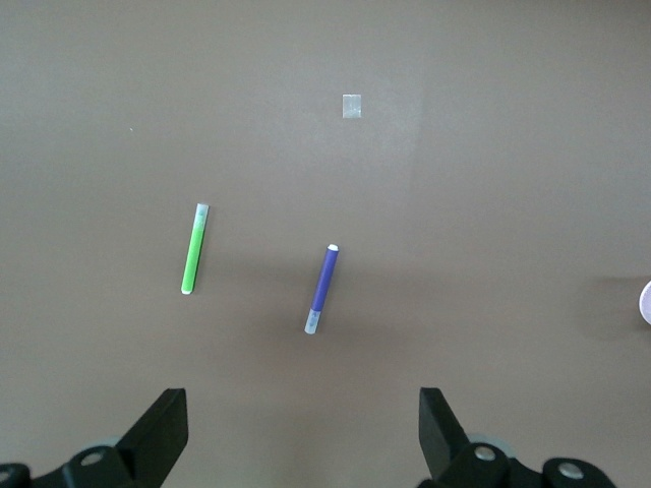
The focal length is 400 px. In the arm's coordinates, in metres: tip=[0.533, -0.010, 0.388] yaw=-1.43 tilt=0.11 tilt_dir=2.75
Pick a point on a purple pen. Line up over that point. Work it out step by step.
Purple pen: at (333, 251)
Where the gripper would land: (337, 240)
Offset right in the image ≈ -0.006 m
Offset up in the image ≈ -0.014 m
Image right, in the arm's axes = (cos(yaw), sin(yaw)) = (cos(-1.43), sin(-1.43)) = (0.140, -0.990)
Image up, in the arm's axes = (-sin(yaw), cos(yaw)) = (0.990, 0.140)
Move = offset right × image right + offset up × image up = -0.006 × (0.140, -0.990) + (-0.014) × (0.990, 0.140) = (-0.015, 0.004) m
New position = tip + move = (0.533, -0.010) + (-0.015, 0.004) = (0.518, -0.006) m
Length of the move = √((-0.015)² + 0.004²) = 0.016 m
Lined up already (within 0.02 m)? 0.016 < 0.02, so yes
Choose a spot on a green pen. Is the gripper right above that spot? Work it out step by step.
Green pen: at (201, 208)
Where the gripper would land: (337, 240)
Offset right in the image ≈ -0.187 m
Offset up in the image ≈ 0.048 m
Image right, in the arm's axes = (cos(yaw), sin(yaw)) = (cos(-1.43), sin(-1.43)) = (0.140, -0.990)
Image up, in the arm's axes = (-sin(yaw), cos(yaw)) = (0.990, 0.140)
Move = offset right × image right + offset up × image up = -0.187 × (0.140, -0.990) + 0.048 × (0.990, 0.140) = (0.021, 0.192) m
New position = tip + move = (0.533, -0.010) + (0.021, 0.192) = (0.554, 0.182) m
Length of the move = √(0.021² + 0.192²) = 0.193 m
Lined up (within 0.02 m)? 0.193 ≥ 0.02, so no
